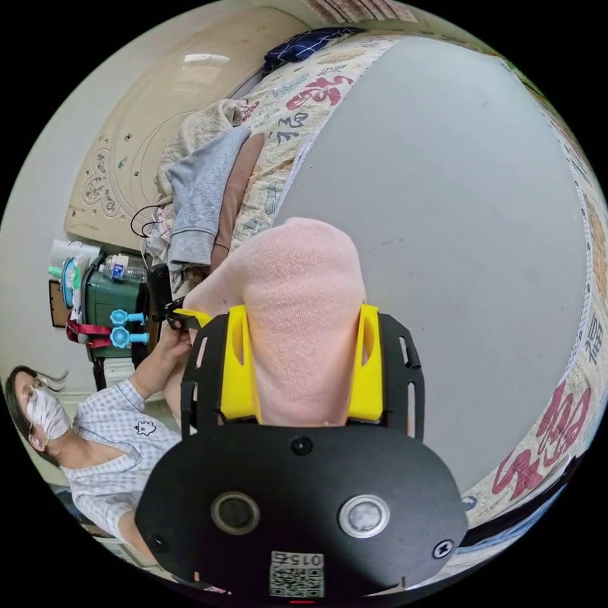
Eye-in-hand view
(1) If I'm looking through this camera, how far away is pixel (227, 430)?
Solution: around 4.8 cm
